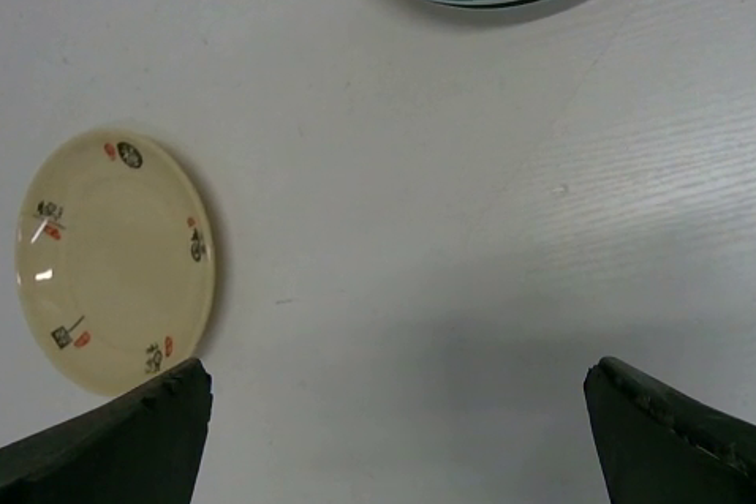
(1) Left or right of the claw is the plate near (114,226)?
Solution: left
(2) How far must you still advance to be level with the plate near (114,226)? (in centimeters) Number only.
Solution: 18.0
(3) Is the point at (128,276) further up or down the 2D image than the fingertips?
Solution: up
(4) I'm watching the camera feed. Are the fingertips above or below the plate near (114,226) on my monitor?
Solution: below
